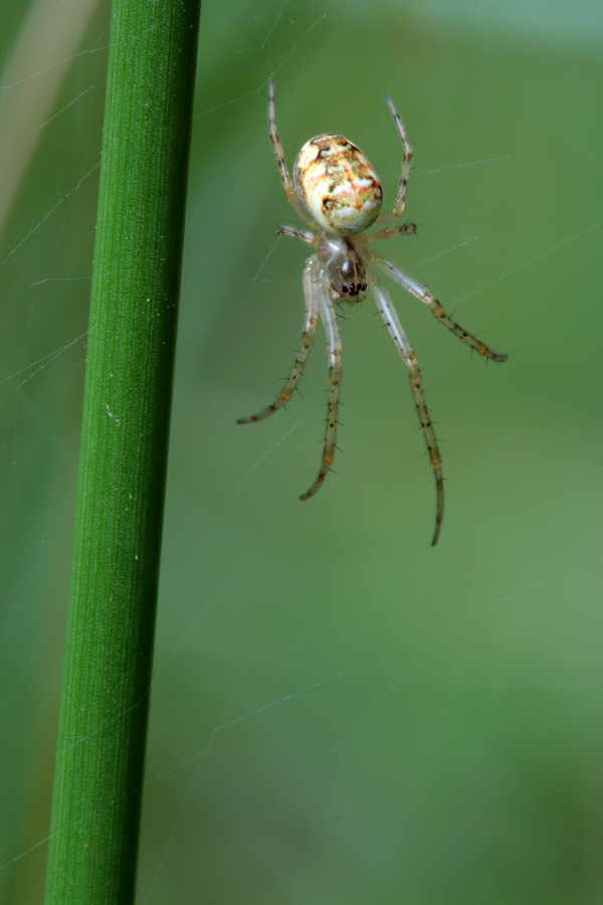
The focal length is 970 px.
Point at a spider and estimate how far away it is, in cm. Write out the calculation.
Location: (350, 267)
Edge pixels: (273, 82), (434, 541)
Span in pixels = √((434 − 273)² + (541 − 82)²) = 486 px
Actual span ≈ 2.1 cm
Depth = focal length × actual span ÷ span in pixels = 970 × 2.1 ÷ 486 = 4.2 cm
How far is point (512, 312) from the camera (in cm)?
4.9
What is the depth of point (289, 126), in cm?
4.3
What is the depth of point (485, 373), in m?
0.048
